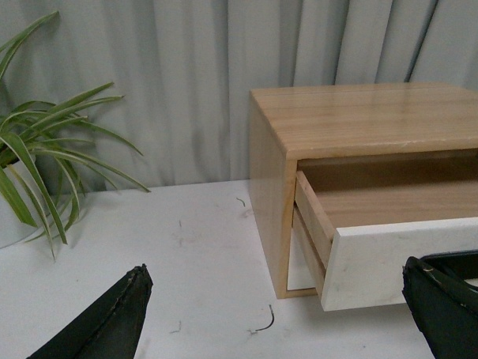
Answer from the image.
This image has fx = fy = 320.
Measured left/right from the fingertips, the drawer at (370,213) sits one hundred forty millimetres to the right.
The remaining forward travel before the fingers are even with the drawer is two hundred twenty millimetres.
